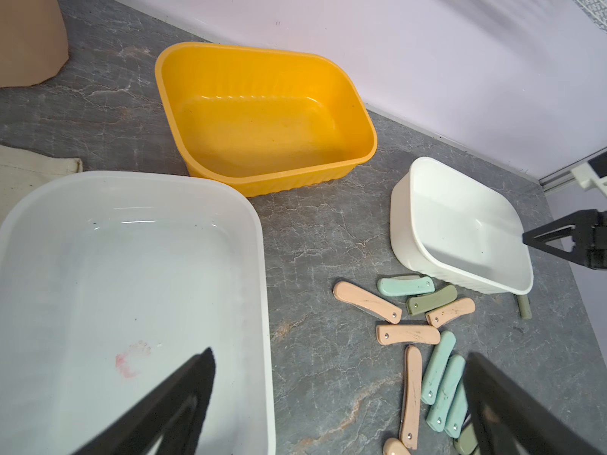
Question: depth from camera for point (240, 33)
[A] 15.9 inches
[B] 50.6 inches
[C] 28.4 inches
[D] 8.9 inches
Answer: A

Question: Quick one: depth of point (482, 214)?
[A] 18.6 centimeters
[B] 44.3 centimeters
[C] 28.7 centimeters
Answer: B

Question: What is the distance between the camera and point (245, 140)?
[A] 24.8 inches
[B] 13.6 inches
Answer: B

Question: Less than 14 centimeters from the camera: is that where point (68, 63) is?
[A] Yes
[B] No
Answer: B

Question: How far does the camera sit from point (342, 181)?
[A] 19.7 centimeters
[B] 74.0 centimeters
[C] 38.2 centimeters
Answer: C

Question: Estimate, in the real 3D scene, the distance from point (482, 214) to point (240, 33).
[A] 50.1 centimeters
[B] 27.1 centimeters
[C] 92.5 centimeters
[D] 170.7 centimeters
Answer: A

